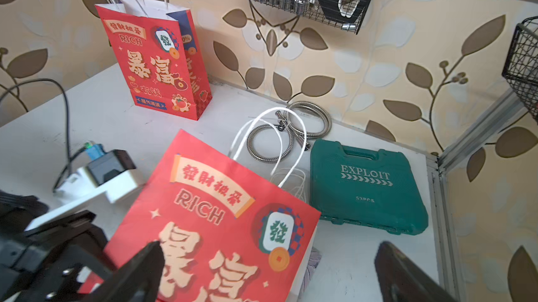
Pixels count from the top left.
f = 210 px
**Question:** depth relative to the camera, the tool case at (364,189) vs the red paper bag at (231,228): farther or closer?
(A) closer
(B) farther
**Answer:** B

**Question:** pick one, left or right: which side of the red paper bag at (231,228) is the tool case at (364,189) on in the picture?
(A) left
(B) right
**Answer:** B

